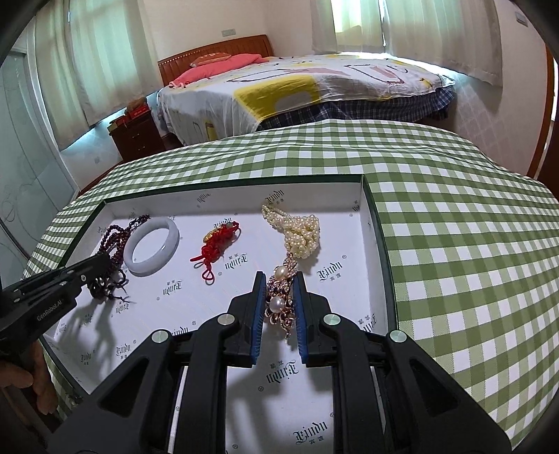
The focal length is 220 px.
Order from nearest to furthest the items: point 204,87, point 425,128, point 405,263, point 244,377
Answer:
point 244,377 → point 405,263 → point 425,128 → point 204,87

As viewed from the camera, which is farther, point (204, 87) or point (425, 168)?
point (204, 87)

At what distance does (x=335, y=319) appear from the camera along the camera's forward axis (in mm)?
73

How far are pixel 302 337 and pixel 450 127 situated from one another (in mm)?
1700

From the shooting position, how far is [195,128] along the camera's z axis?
0.756m

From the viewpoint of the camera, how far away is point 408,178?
0.202 m

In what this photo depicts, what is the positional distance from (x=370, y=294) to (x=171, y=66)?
2.565m

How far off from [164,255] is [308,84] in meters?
0.500

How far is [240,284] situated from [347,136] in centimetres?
29.9

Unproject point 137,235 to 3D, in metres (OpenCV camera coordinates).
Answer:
(-0.159, 0.012, 0.202)

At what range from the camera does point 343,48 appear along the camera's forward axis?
4.133ft

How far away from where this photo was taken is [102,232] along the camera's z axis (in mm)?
227

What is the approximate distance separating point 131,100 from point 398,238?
248.0 cm

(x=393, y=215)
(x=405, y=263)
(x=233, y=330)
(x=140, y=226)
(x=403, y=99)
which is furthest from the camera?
(x=403, y=99)

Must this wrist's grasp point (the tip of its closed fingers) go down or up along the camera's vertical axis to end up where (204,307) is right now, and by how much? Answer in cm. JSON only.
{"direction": "down", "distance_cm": 2.3}

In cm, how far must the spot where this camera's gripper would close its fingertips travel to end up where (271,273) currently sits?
2.6

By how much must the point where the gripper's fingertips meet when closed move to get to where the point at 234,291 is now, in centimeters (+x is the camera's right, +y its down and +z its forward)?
(-3.3, 1.1, 1.9)

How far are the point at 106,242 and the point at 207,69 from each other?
2.009 meters

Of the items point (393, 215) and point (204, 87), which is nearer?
point (393, 215)

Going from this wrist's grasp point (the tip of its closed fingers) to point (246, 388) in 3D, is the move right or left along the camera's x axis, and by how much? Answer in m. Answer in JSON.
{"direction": "left", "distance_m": 0.021}

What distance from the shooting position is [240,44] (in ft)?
6.048

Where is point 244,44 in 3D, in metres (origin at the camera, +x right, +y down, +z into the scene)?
(-0.425, -2.144, 1.864)

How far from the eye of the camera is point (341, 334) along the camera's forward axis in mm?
66

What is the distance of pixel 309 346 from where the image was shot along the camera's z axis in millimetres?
64

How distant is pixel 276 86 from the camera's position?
0.424 meters

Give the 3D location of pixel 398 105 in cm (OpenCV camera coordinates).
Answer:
(47.2, -47.7, 66.4)

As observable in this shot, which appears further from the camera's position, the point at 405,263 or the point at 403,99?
the point at 403,99
